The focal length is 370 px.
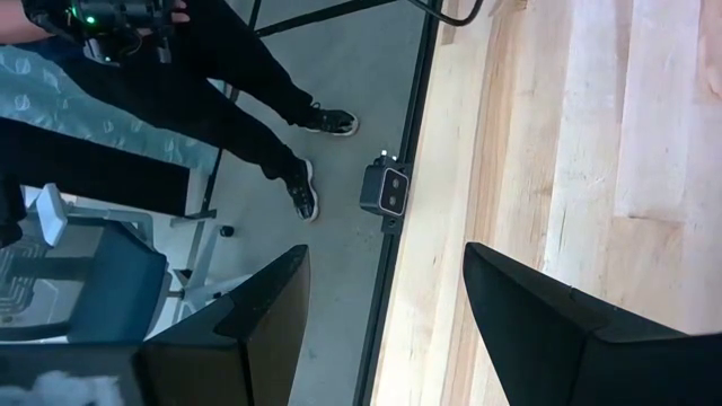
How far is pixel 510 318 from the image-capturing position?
7.9 cm

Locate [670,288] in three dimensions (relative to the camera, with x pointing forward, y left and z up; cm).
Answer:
(25.8, -22.2, -6.3)

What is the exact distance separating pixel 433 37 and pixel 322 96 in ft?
3.687

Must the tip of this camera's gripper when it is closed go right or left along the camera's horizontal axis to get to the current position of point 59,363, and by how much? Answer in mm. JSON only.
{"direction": "left", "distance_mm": 38}

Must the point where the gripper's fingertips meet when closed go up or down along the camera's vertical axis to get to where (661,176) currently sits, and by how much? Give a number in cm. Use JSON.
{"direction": "up", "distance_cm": 3.7}

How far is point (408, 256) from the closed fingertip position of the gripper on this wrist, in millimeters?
274

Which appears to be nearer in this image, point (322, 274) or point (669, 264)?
point (669, 264)

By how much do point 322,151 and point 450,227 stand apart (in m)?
1.103

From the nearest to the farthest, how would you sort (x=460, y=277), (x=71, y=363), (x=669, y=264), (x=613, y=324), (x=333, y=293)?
(x=71, y=363), (x=613, y=324), (x=669, y=264), (x=460, y=277), (x=333, y=293)

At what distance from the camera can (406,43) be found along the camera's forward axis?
4.292 ft

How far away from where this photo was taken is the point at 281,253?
4.628ft

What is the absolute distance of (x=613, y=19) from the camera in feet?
1.049

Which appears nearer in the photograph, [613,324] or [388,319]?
[613,324]

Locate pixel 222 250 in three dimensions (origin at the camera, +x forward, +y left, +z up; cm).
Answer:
(162.2, 60.5, -22.5)

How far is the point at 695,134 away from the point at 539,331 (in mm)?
305

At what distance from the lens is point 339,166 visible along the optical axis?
1.345 meters

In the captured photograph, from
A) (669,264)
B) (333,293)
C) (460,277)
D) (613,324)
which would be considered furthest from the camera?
(333,293)

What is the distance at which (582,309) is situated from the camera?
0.066 m

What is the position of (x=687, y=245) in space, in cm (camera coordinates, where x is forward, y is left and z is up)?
(25.8, -23.5, -3.2)

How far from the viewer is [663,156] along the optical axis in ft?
0.910

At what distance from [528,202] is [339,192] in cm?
101.4

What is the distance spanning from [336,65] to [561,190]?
52.21 inches

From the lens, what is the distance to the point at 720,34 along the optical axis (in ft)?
0.907

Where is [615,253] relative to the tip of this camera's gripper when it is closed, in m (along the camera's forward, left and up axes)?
(0.171, -0.188, -0.022)

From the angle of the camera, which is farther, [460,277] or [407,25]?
[407,25]

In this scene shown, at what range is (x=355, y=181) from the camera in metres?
1.280

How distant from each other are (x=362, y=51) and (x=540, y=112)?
3.968ft
